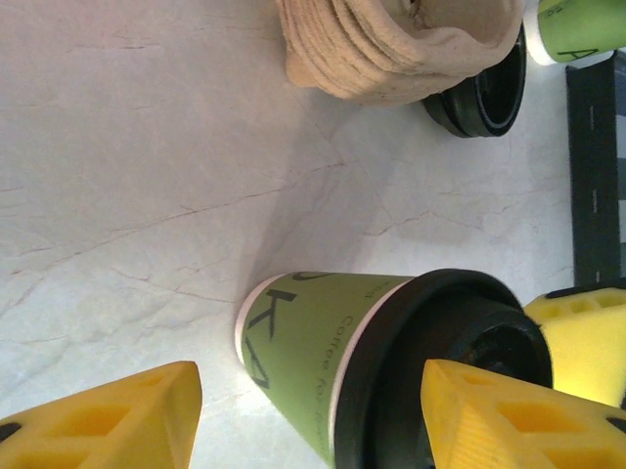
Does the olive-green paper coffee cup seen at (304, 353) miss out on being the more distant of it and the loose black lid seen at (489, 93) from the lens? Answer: yes
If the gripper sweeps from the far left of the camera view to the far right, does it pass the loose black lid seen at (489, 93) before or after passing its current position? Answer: after
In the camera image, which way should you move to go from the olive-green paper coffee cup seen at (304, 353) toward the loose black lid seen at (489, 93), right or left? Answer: right
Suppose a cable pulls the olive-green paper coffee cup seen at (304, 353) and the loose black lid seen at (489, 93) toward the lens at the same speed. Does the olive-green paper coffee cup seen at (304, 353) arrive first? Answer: yes
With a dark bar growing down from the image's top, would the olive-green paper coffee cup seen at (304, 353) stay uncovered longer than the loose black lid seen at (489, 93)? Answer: yes
